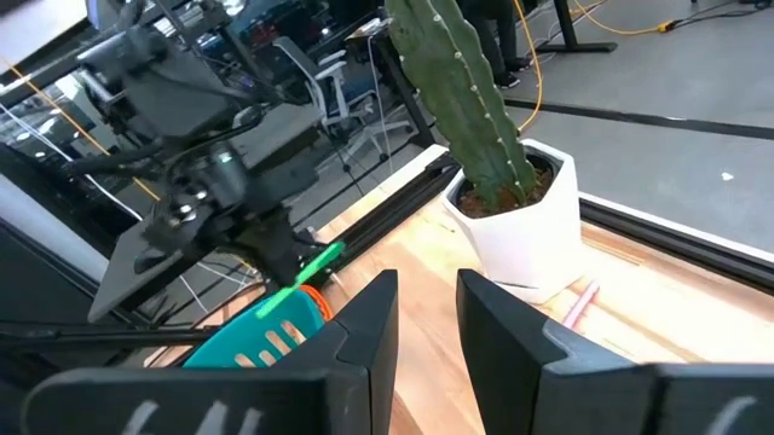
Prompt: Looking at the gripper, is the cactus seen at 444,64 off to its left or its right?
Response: I'd say right.

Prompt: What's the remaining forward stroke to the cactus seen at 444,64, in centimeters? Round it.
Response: 25 cm in the pointing direction.

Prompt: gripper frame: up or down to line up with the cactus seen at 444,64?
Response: Shift up.

